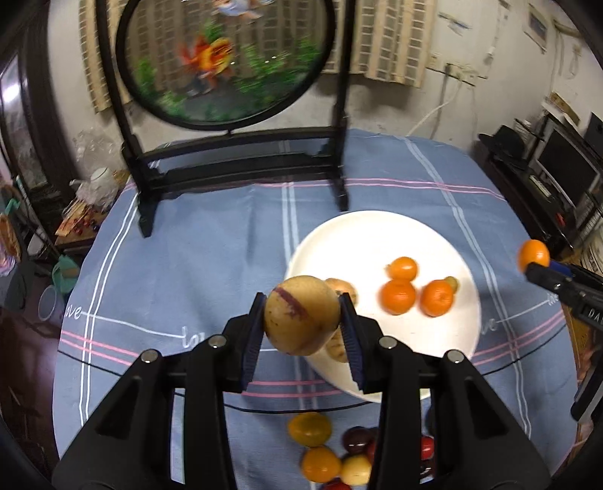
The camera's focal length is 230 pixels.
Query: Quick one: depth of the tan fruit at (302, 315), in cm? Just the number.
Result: 9.5
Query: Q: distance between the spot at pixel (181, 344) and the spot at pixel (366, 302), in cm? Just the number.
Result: 22.8
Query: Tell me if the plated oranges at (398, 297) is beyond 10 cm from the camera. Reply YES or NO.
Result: YES.
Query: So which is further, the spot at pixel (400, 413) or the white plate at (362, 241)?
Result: white plate at (362, 241)
